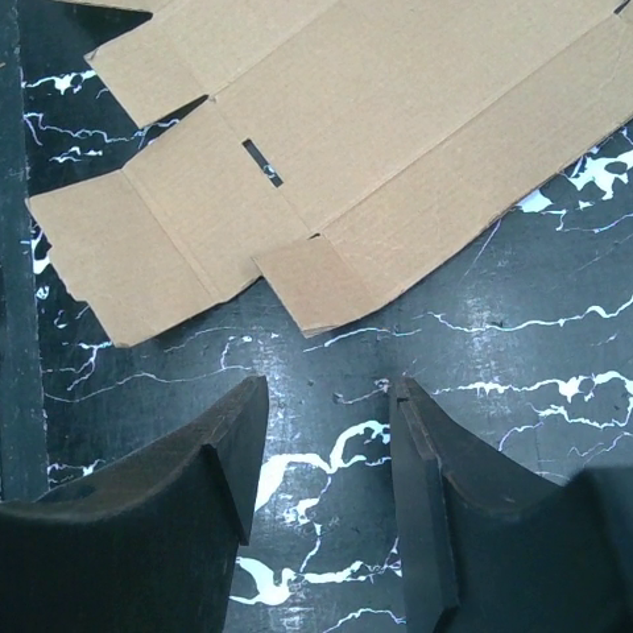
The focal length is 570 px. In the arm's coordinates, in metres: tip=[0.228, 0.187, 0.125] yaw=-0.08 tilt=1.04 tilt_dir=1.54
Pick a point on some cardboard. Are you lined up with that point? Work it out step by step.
Cardboard: at (393, 112)
Where the gripper would land if lowered straight down: (355, 400)
Gap right in the picture ≈ 0.020 m
Gap up in the picture ≈ 0.134 m
Picture right, in the arm's axes = (cos(yaw), sin(yaw)) = (cos(-0.08), sin(-0.08)) = (0.997, -0.080)
Picture up, in the arm's axes = (-sin(yaw), cos(yaw)) = (0.080, 0.997)
Move = gap right × picture right + gap up × picture up = 0.020 × (0.997, -0.080) + 0.134 × (0.080, 0.997) = (0.031, 0.132) m
Target = tip + move = (0.228, 0.187) + (0.031, 0.132) = (0.259, 0.319) m
Distance to move = √(0.031² + 0.132²) = 0.136 m
Lined up (within 0.02 m)? 0.136 ≥ 0.02, so no
